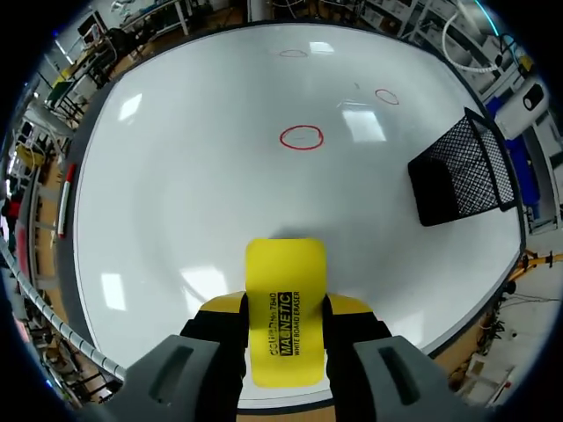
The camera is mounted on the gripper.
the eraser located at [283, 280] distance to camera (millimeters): 98
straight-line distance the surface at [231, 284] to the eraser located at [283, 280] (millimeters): 65
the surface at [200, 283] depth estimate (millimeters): 140
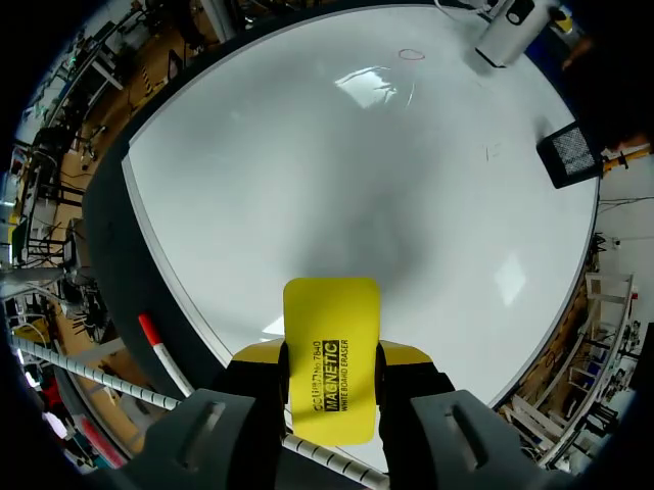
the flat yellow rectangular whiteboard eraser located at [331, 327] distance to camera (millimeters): 95
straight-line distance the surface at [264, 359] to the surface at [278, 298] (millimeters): 91
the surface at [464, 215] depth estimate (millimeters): 173
